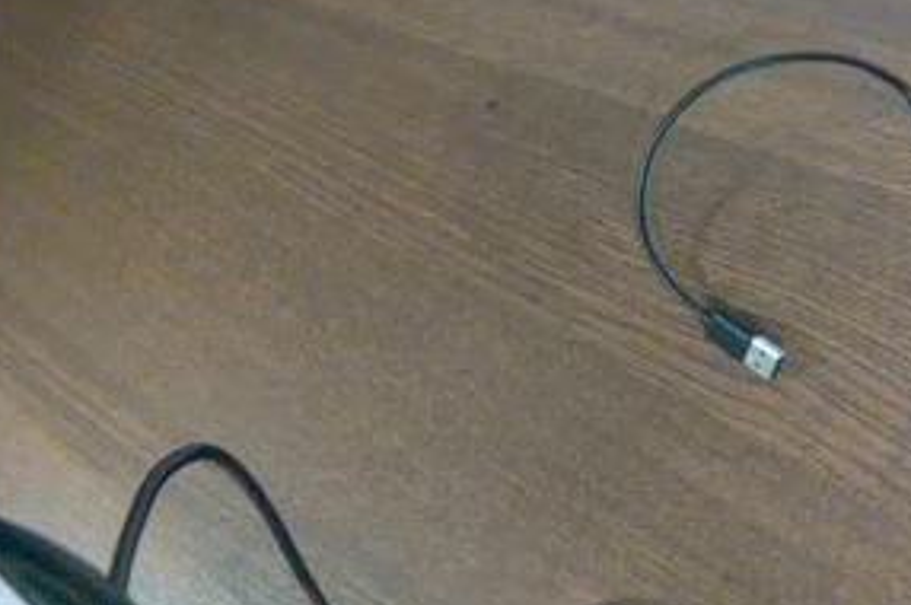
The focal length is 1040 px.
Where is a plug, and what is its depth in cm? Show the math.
Position in the image: (727, 329)
Opposite edges: (708, 313), (779, 368)
Span in pixels = sqrt((779 - 708)^2 + (368 - 313)^2) = 90 px
Actual span ≈ 3.3 cm
Distance from the camera = focal length * actual span / span in pixels = 1040 * 3.3 / 90 = 38.1 cm
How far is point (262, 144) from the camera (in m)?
0.556
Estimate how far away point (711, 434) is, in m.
0.381
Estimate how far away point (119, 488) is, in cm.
50.4
